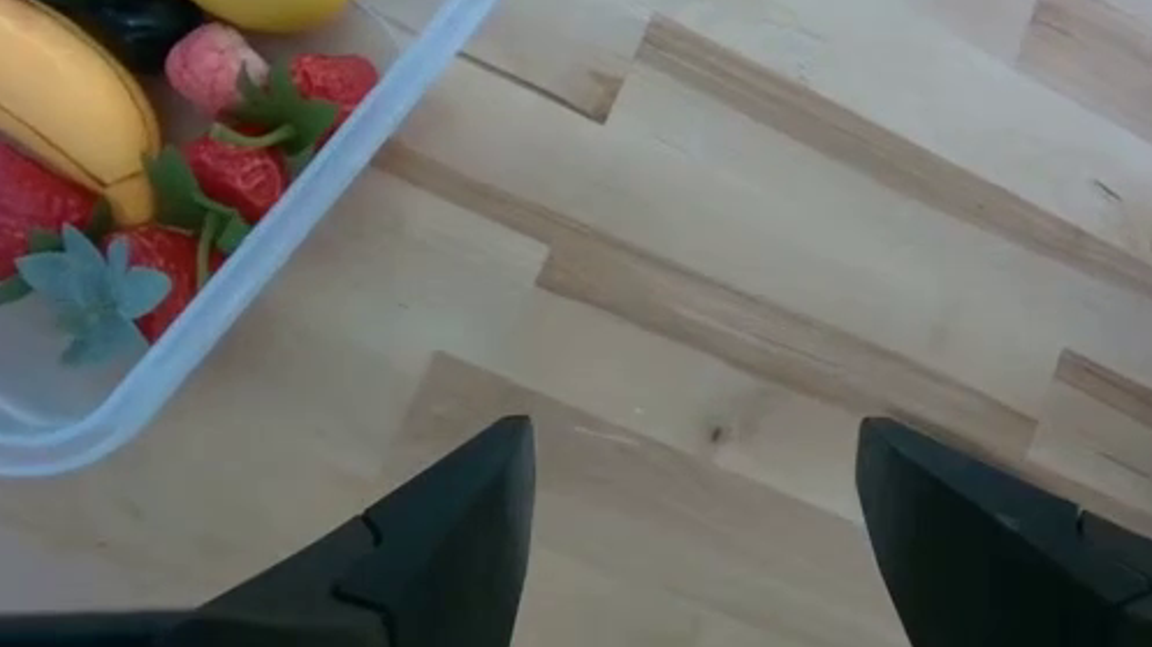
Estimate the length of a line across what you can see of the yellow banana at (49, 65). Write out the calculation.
True size ≈ 3.3 cm
Edge pixels: (7, 135), (75, 24)
Apparent size = √((75 - 7)² + (135 - 24)²) = 130 px
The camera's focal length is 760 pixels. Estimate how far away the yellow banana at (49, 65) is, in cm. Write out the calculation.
Distance from the camera = focal length · true size / apparent size = 760 · 3.3 / 130 = 19.3 cm
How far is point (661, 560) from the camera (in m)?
0.243
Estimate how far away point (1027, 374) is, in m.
0.273
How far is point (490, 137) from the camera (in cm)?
24.1
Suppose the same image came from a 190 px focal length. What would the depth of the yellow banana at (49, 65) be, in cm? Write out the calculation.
Distance from the camera = focal length · true size / apparent size = 190 · 3.3 / 130 = 4.8 cm
